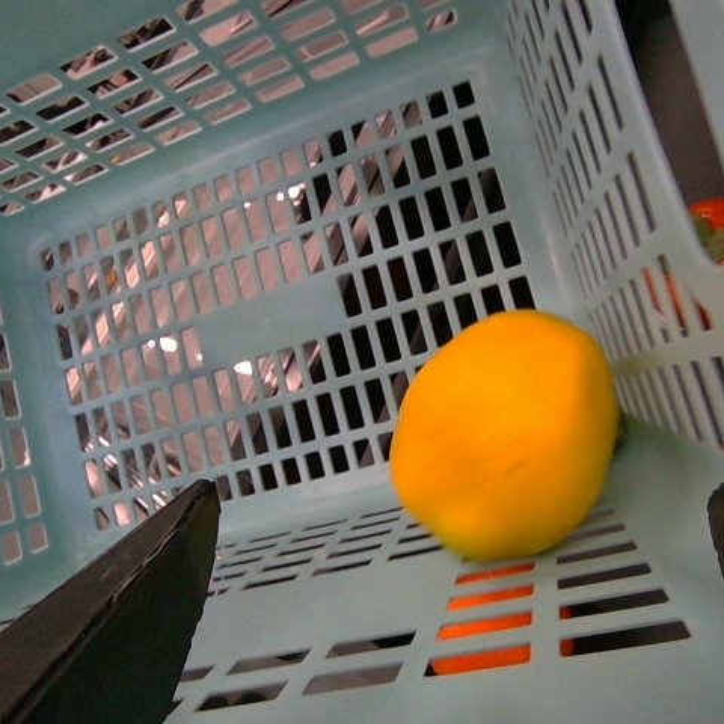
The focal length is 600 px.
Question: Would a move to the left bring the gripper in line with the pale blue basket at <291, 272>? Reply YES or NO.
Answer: YES.

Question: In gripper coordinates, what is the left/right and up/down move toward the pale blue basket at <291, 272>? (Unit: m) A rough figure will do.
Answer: The gripper should go 0.07 metres left and 0.05 metres down.

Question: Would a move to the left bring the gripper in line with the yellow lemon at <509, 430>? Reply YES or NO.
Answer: NO.

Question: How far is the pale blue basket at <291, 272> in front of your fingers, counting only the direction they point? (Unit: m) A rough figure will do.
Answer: 0.23 metres forward.

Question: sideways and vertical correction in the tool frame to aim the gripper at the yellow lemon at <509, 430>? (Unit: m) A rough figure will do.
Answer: Aligning the claw with the yellow lemon at <509, 430> in the gripper's frame takes 0.02 metres right and 0.04 metres down.

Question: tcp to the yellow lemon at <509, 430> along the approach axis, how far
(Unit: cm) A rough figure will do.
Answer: That'd be 7 centimetres.

